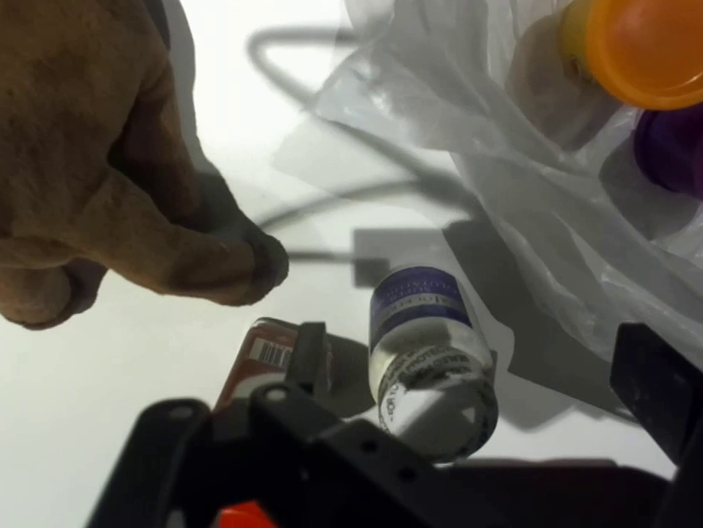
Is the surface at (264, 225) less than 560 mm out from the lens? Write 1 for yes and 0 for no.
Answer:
1
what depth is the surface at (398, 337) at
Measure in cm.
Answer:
Depth: 19.1 cm.
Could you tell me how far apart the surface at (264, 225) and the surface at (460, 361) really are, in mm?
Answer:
113 mm or so.
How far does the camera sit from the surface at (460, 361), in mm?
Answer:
That's 174 mm.
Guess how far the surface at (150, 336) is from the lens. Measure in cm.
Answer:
The camera is 26.8 cm from the surface at (150, 336).
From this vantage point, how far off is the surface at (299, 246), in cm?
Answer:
Roughly 24.6 cm from the viewpoint.
